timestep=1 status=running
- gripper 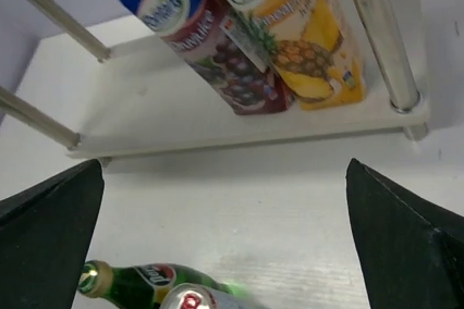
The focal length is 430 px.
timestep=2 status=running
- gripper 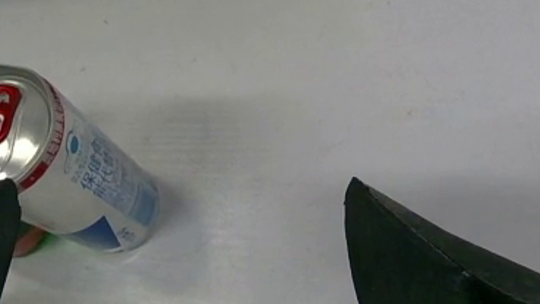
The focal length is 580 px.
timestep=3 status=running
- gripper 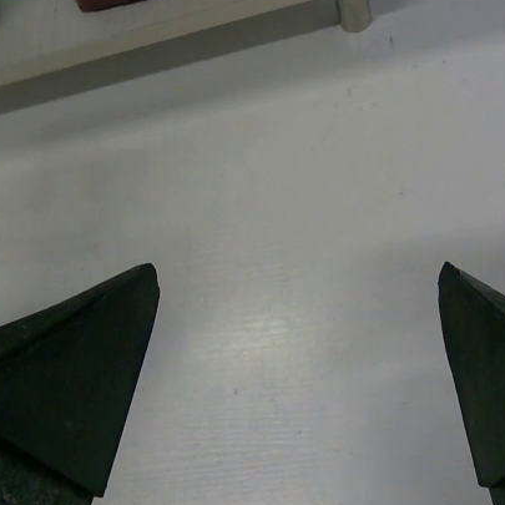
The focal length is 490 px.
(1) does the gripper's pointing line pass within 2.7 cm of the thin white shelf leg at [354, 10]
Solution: no
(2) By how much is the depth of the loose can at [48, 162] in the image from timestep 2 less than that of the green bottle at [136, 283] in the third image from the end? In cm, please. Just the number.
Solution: 15.7
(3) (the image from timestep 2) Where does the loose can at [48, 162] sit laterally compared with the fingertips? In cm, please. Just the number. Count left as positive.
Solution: 4.8
